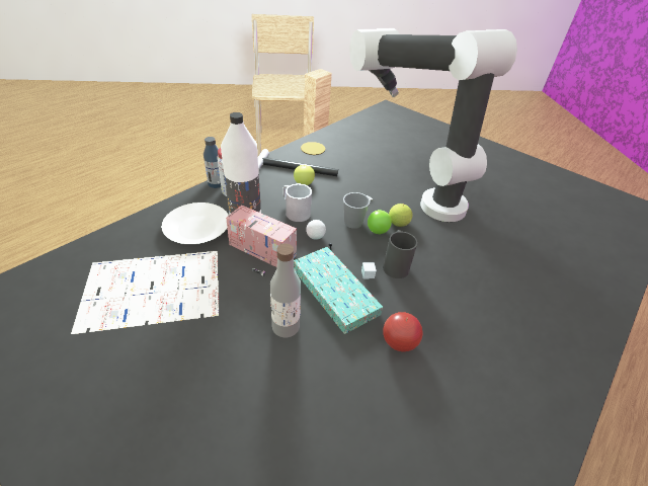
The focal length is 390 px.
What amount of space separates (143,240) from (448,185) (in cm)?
84.6

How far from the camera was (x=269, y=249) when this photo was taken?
3.162 ft

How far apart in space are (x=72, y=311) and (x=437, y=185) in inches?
38.64

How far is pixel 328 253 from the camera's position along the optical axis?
0.995 m

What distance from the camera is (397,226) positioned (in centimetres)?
114.3

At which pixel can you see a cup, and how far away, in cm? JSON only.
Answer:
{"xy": [354, 214], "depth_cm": 107.9}

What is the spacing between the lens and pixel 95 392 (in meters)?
0.729

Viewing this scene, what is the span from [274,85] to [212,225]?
197.1 centimetres

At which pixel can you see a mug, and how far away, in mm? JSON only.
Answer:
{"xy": [398, 256], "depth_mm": 941}

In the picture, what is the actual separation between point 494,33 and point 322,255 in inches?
25.76

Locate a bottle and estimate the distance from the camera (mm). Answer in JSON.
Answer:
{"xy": [286, 294], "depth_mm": 748}

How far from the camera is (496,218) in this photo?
1.201 metres

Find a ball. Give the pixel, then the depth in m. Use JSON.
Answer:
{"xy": [316, 229], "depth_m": 1.042}

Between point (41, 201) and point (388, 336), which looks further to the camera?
point (41, 201)

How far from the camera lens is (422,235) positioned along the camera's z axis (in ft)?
3.673

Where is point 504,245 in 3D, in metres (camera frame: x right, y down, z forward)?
(0.508, 0.007, 1.109)

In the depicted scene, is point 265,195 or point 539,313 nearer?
point 539,313

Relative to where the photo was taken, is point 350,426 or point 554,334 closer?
point 350,426

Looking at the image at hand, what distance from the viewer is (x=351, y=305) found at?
877 mm

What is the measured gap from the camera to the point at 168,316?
86.3 centimetres

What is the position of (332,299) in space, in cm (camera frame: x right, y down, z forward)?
(1.9, 12.6, 88.7)
